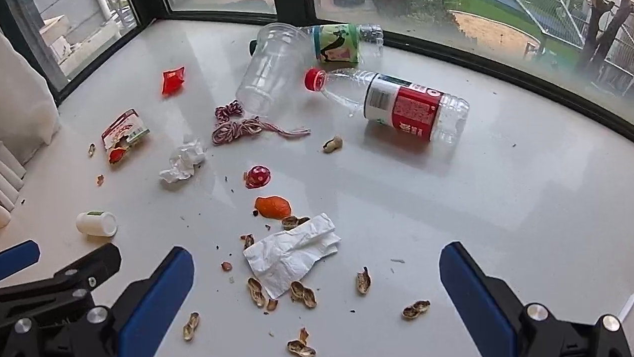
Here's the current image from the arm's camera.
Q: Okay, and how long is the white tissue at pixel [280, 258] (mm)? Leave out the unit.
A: 96
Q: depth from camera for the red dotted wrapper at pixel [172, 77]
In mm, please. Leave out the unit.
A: 505
